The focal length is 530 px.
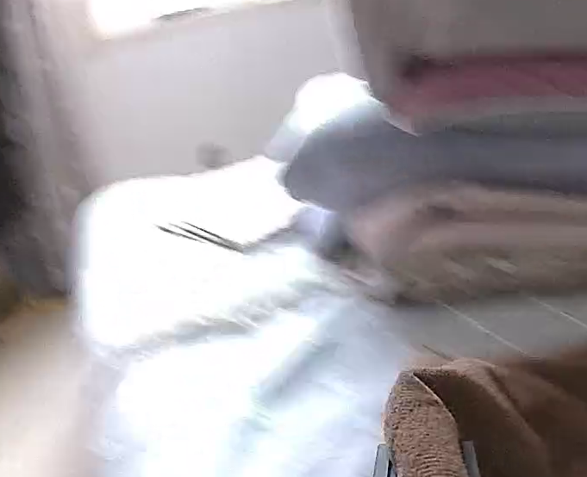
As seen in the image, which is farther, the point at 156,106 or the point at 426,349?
the point at 156,106

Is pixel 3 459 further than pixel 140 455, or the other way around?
pixel 3 459

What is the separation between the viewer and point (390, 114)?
0.54 metres

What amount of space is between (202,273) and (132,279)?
0.363 ft

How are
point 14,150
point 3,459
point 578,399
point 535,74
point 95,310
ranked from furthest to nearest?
point 14,150 > point 3,459 > point 95,310 > point 535,74 > point 578,399

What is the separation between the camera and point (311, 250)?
0.69 metres

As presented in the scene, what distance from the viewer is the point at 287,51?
92.92 inches

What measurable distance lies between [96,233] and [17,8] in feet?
4.65

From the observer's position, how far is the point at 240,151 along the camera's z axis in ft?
7.92

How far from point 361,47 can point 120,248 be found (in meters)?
0.51

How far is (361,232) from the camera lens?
0.59 m

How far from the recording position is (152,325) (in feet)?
1.87

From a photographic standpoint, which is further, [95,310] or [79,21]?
[79,21]

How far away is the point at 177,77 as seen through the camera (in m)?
2.21

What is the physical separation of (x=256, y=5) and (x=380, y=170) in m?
1.96

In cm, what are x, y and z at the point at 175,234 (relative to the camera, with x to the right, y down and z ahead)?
(-18.7, -1.0, 82.7)

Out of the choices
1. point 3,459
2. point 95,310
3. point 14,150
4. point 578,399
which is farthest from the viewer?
point 14,150

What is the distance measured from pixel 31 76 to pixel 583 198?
6.542ft

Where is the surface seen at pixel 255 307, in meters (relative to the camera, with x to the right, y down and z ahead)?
(-0.041, 0.073, 0.568)

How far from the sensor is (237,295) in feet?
1.95

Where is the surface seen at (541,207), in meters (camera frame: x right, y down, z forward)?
(0.250, -0.037, 0.503)

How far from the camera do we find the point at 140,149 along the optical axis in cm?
223.0

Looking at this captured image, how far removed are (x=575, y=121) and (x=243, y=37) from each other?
6.640ft
